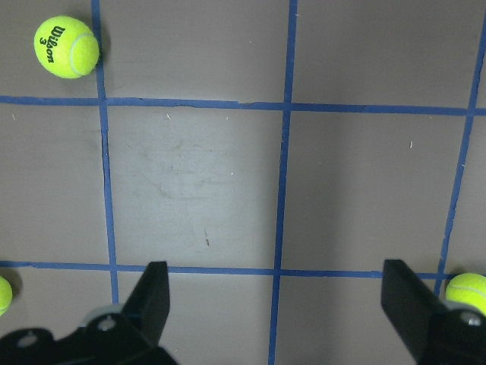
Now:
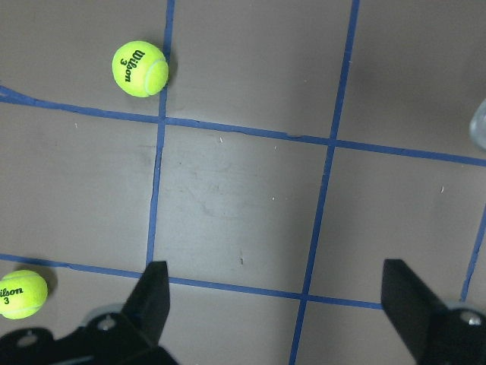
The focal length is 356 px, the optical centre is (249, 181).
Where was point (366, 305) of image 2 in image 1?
[343, 274]
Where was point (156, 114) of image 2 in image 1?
[96, 96]
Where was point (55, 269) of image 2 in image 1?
[18, 269]
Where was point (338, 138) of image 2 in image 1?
[293, 101]
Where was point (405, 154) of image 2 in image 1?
[368, 111]
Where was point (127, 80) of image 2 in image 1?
[51, 60]
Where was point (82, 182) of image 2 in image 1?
[29, 177]
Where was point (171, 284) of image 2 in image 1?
[139, 273]
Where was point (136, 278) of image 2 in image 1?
[101, 270]
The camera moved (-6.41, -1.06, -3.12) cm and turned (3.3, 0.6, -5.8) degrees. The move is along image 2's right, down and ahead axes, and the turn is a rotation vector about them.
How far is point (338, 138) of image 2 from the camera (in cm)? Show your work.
In image 1: (293, 101)
Lens distortion: small
Without the rotation = (293, 101) rotated by (-3.3, -0.6, 5.8) degrees = (296, 127)
Parallax in x = 296 - 338 = -42 px
Pixels from centre = 296 - 249 = 47 px
Depth = (focal length * move right - pixels from centre * move ahead) / parallax = (356 * (-6.41) - 47 * (-3.12)) / (-42) = (-2281.96 - (-146.64)) / (-42) = -2135.32 / (-42) = 50.8 cm
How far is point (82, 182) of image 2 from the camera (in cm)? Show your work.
In image 1: (29, 177)
Lens distortion: small
Without the rotation = (29, 177) rotated by (-3.3, -0.6, 5.8) degrees = (25, 175)
Parallax in x = 25 - 82 = -57 px
Pixels from centre = 25 - 249 = -224 px
Depth = (focal length * move right - pixels from centre * move ahead) / parallax = (356 * (-6.41) - (-224) * (-3.12)) / (-57) = (-2281.96 - 698.88) / (-57) = -2980.84 / (-57) = 52.3 cm
